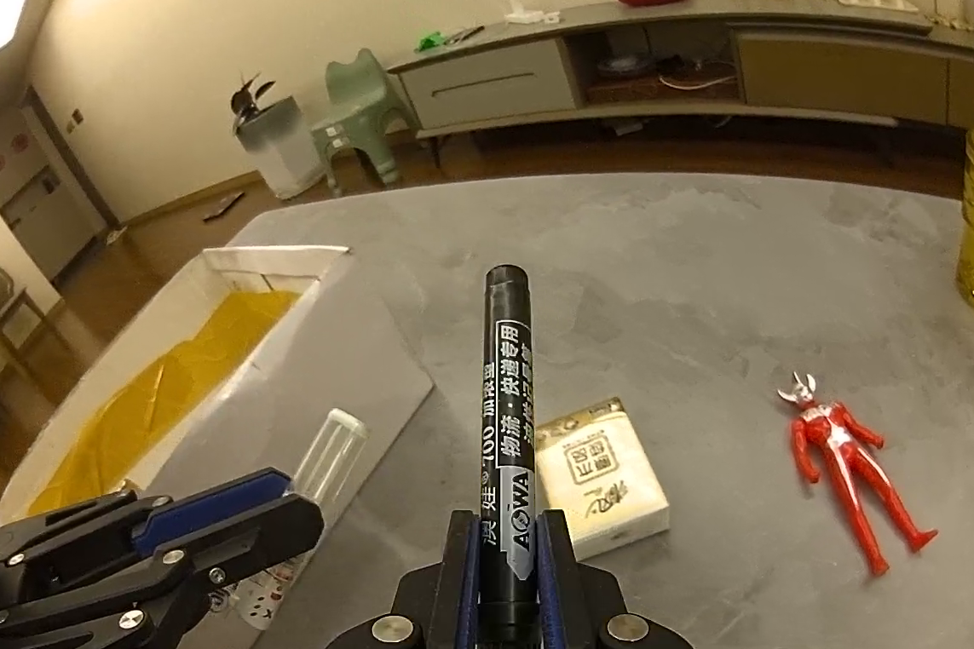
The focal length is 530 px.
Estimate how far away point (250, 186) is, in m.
2.814
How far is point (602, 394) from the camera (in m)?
0.315
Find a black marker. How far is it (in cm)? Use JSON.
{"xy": [510, 628], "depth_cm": 10.5}
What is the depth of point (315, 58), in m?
1.943
